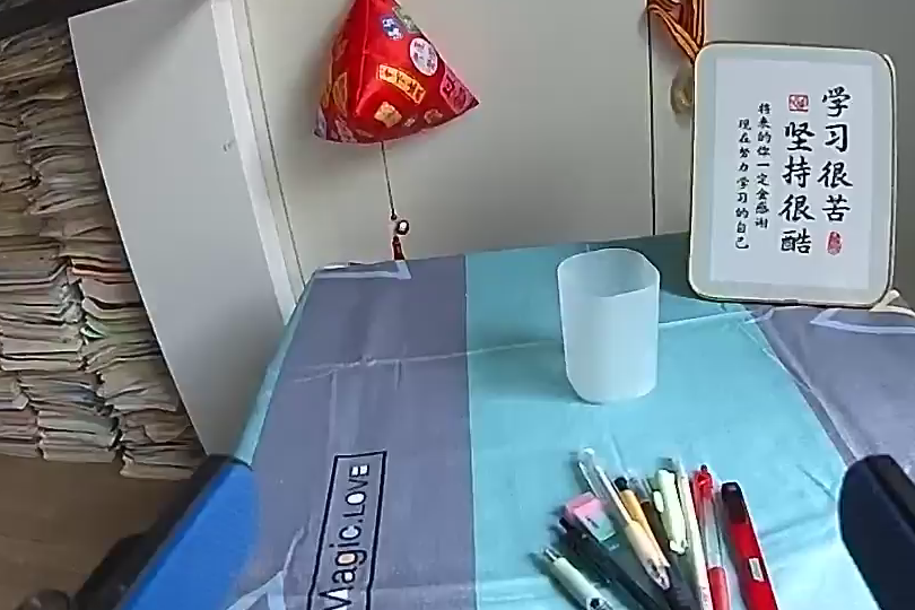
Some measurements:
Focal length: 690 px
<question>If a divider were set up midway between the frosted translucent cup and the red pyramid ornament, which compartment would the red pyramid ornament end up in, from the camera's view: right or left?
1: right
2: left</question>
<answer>2</answer>
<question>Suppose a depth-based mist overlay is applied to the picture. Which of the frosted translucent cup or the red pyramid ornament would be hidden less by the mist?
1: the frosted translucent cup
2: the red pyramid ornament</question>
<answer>1</answer>
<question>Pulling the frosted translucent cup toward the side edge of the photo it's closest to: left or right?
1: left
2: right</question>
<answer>2</answer>
